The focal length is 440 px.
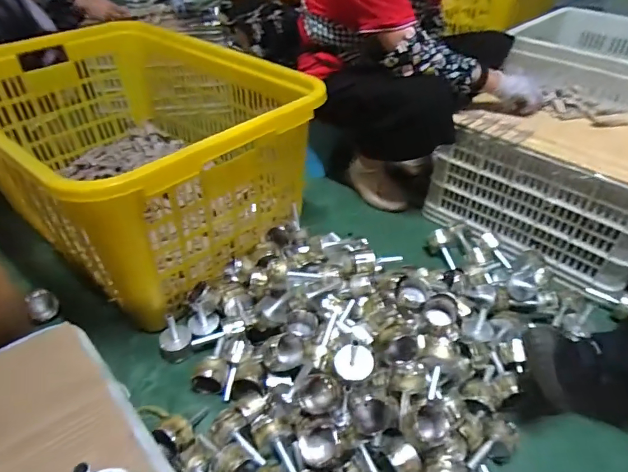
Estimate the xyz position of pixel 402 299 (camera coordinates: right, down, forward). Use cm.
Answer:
(17.8, 12.8, 88.6)

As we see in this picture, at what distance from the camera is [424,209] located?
127.2cm

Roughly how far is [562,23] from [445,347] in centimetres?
134.2

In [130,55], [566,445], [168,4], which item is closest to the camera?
[566,445]

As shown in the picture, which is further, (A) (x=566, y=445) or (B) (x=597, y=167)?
(B) (x=597, y=167)

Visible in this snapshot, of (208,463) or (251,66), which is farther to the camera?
(251,66)

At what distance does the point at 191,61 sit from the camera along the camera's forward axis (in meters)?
1.193

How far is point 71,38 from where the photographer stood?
1244 millimetres

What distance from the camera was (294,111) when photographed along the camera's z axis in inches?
35.28

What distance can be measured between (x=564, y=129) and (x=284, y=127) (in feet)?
2.200

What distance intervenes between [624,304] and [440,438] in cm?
56.7

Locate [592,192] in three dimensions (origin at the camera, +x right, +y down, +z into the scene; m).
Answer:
(0.591, -0.091, 0.941)

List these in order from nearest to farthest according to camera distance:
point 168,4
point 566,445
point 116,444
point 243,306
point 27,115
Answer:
point 116,444 < point 566,445 < point 243,306 < point 27,115 < point 168,4

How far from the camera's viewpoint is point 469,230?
3.813 ft

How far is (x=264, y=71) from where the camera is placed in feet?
3.408

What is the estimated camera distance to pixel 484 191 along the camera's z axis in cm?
111.9

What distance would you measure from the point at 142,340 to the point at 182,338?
0.295 feet

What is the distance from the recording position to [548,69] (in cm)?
121.6

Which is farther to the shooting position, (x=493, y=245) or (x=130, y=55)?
(x=130, y=55)

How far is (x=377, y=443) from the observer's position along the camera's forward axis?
0.691 m

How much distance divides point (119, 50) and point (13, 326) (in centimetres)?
104.1

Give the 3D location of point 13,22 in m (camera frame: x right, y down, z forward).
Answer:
(-0.850, -0.600, 1.270)

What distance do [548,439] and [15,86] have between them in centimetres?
147.2
